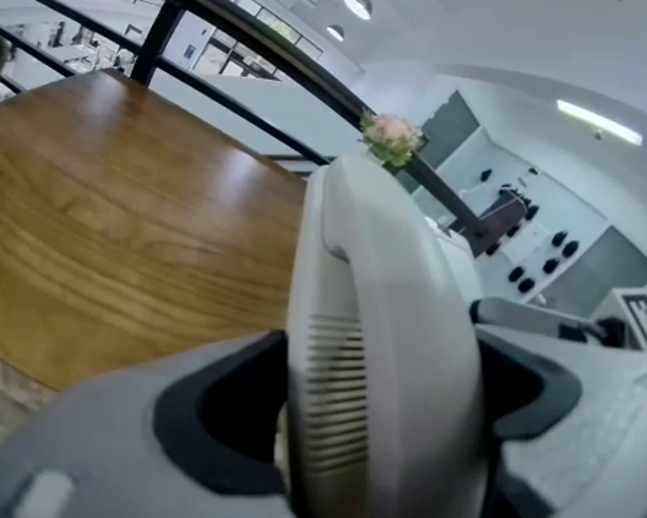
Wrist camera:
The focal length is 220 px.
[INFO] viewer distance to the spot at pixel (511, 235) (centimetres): 253
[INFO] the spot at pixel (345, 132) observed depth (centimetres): 214
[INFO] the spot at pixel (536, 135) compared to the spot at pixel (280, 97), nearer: spot at pixel (280, 97)
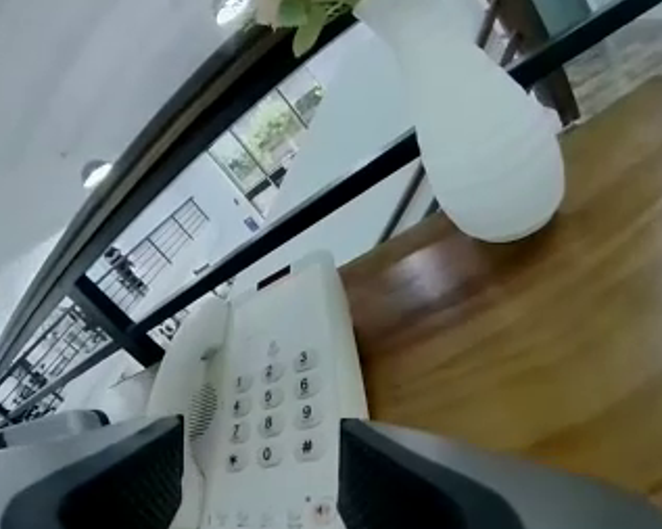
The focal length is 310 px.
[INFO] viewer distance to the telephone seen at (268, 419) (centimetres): 18
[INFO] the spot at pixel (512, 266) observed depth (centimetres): 24
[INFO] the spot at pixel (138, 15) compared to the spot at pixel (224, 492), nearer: spot at pixel (224, 492)
